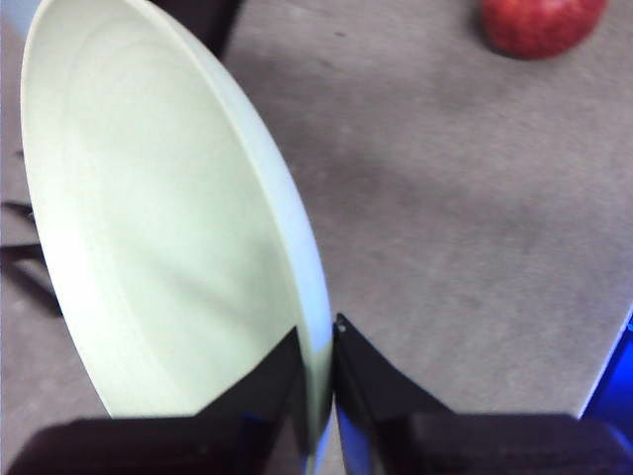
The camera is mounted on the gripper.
Between the surface at (x=398, y=53) and the green plate at (x=159, y=228), the lens is nearest to the green plate at (x=159, y=228).
Along the optical axis, the surface at (x=504, y=143) is offset behind the surface at (x=261, y=233) by 149 mm.
The nearer to the camera, of the surface at (x=388, y=155) and the surface at (x=292, y=441), is the surface at (x=292, y=441).
Of the surface at (x=254, y=145) and the surface at (x=493, y=264), the shallower in depth is the surface at (x=254, y=145).
The distance from the surface at (x=261, y=233) to the surface at (x=254, y=145) is 52 mm.
Going straight from the surface at (x=292, y=441) to the green plate at (x=159, y=228) covers 126 mm.
The Euclidean distance from the surface at (x=504, y=143) to the surface at (x=398, y=53) measures 101 mm.
Measured point to point, the surface at (x=493, y=264) and the surface at (x=388, y=155) are 105 mm apart.
